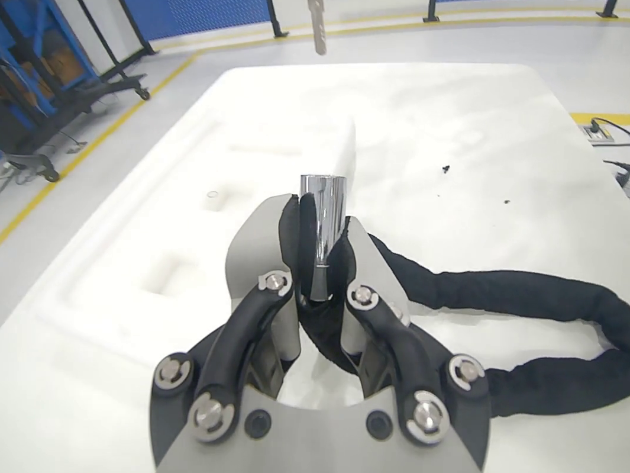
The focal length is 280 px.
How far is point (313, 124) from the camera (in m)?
0.344
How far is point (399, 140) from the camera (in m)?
0.375
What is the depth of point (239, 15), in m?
2.686
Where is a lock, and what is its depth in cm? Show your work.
Location: (322, 221)
Edges: (323, 174), (323, 299)
Apparent size = 299 - 174 = 125 px
True size ≈ 5.0 cm
Depth = focal length × true size / apparent size = 280 × 5.0 / 125 = 11.2 cm
